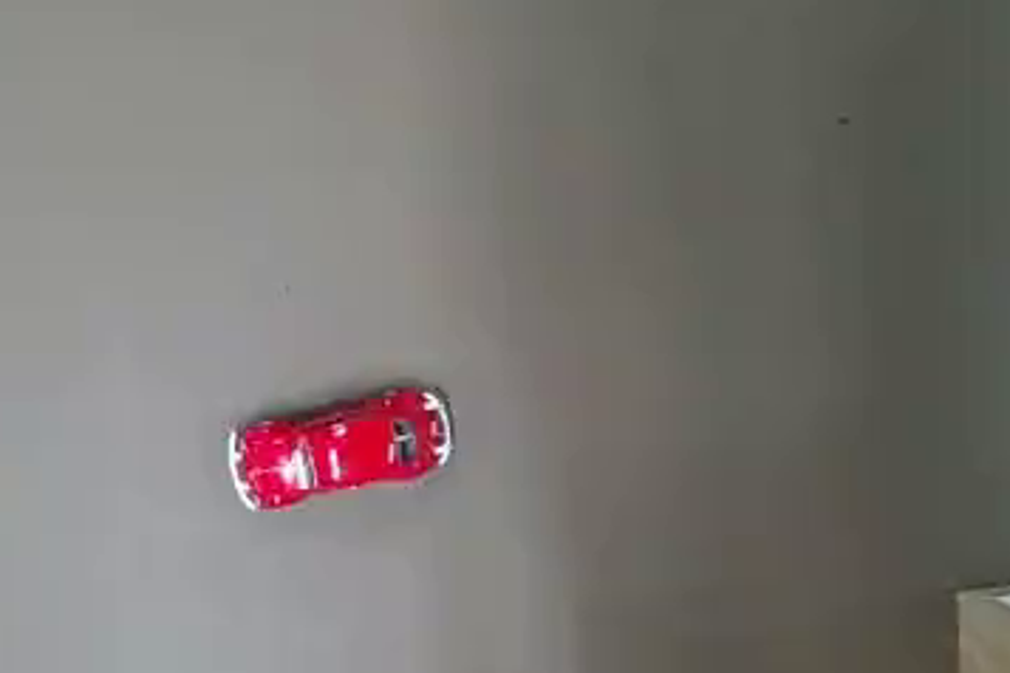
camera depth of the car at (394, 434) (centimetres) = 58
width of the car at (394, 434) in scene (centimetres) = 4
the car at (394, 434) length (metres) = 0.12
